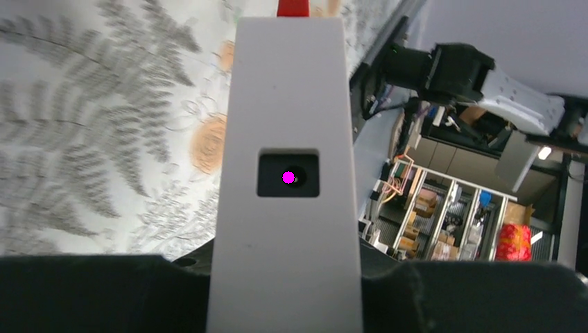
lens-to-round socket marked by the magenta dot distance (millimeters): 74
